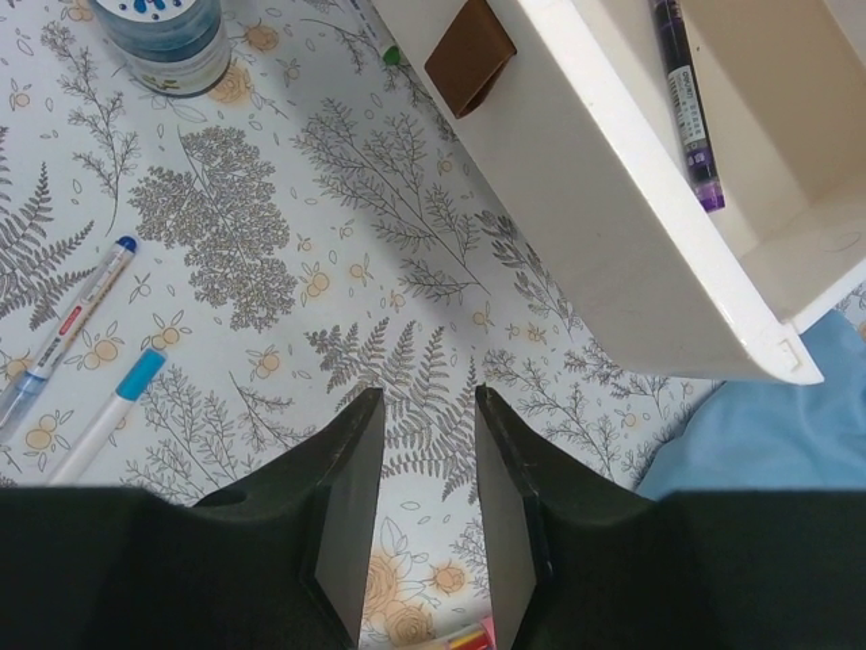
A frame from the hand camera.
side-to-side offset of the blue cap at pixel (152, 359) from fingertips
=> 16.5 centimeters to the left
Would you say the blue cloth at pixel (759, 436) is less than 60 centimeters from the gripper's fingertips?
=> Yep
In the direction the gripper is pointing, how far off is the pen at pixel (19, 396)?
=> 7.8 centimeters
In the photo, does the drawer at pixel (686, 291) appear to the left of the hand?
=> Nope
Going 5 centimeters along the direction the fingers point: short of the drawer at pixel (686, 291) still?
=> Nope
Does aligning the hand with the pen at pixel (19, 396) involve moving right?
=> Nope
